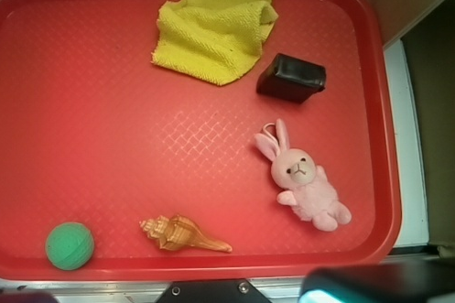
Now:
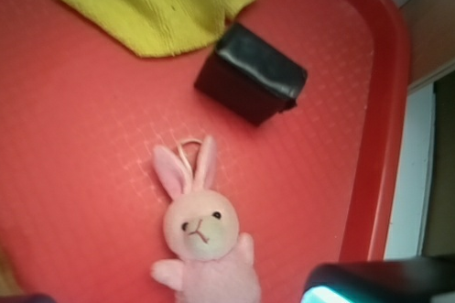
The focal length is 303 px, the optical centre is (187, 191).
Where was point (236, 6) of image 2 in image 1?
[265, 35]
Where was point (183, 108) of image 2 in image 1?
[255, 107]
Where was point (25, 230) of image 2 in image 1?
[196, 204]
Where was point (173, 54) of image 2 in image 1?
[239, 77]
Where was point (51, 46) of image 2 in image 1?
[168, 96]
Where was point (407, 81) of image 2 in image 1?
[381, 43]
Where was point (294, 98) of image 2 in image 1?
[323, 85]
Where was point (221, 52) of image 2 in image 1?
[276, 74]
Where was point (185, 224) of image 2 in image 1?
[288, 170]
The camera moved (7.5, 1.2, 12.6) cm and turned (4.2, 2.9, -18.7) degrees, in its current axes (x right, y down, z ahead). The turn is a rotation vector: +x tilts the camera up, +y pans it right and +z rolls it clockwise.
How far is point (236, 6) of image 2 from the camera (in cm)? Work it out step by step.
In image 1: (265, 35)
Lens distortion: too large to triangulate
Depth ~ 18.3 cm
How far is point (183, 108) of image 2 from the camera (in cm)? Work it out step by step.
In image 1: (255, 107)
Lens distortion: small
Without the rotation = (255, 107) rotated by (-4.2, -2.9, 18.7) degrees = (258, 154)
Shift in x = 258 - 183 = 75 px
Pixels from centre = 258 - 187 = 71 px
Depth = (focal length * move right - pixels from centre * move ahead) / shift = (303 * 7.5 - 71 * 12.6) / 75 = (2272.5 - 894.6) / 75 = 1377.9 / 75 = 18.4 cm
